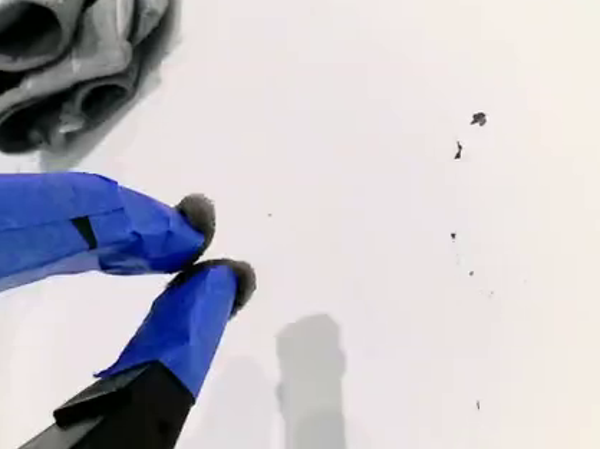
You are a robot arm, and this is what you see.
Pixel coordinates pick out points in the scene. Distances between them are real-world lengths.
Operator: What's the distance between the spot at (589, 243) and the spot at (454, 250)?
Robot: 28 mm
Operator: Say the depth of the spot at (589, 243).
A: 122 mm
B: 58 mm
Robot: A
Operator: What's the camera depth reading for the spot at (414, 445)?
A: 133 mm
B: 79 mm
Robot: A
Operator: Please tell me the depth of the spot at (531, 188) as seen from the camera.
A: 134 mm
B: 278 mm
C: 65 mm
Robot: A
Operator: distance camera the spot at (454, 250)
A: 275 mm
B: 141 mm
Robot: B
